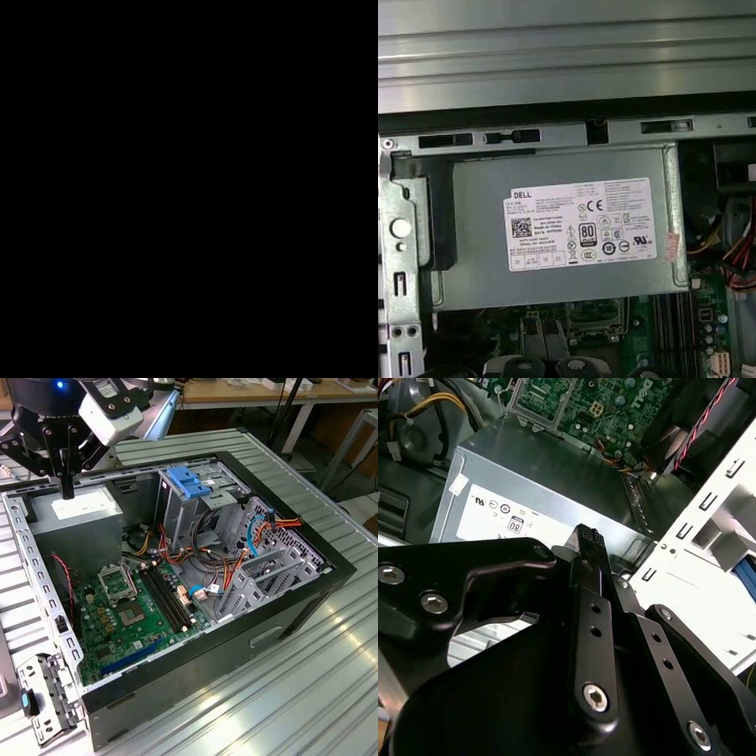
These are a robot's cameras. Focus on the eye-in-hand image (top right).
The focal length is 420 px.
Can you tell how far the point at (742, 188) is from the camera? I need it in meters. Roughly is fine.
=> 0.24 meters
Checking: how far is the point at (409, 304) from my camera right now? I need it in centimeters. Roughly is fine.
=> 19 centimeters
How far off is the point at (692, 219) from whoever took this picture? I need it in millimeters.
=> 383 millimeters
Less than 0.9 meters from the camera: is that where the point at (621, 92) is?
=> yes
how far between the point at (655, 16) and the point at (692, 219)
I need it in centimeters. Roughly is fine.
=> 19 centimeters
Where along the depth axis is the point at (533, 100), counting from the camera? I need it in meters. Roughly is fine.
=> 0.38 meters
